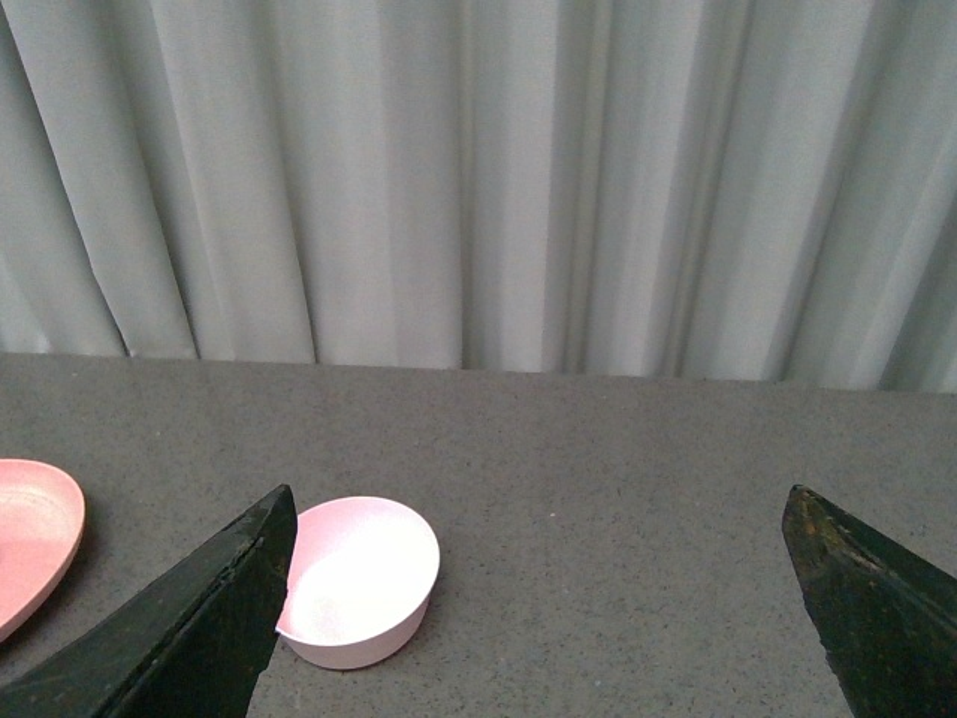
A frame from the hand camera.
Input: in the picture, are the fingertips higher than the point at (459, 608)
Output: yes
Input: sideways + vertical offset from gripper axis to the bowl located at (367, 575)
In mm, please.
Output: 93 mm to the left and 288 mm down
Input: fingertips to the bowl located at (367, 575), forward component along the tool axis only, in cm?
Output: 23.1 cm
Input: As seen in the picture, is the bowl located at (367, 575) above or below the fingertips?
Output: below
